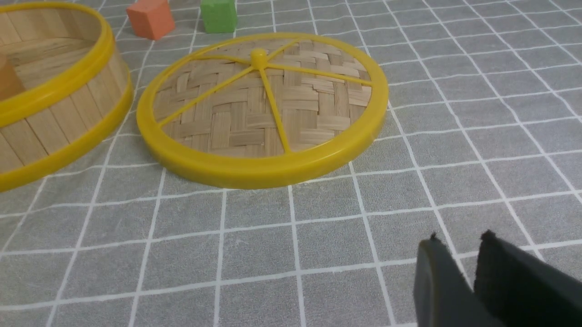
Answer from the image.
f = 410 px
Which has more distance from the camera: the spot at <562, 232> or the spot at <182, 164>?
the spot at <182, 164>
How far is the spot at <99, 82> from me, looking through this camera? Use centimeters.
35.1 cm
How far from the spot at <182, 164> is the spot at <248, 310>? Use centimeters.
12.7 cm
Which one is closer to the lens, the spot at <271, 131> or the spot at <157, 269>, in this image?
the spot at <157, 269>
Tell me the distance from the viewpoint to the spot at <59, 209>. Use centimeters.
30.5 cm
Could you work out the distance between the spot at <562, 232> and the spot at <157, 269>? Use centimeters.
25.8 cm
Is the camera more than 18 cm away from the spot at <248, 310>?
yes
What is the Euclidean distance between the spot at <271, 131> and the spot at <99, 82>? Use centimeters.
15.8 cm
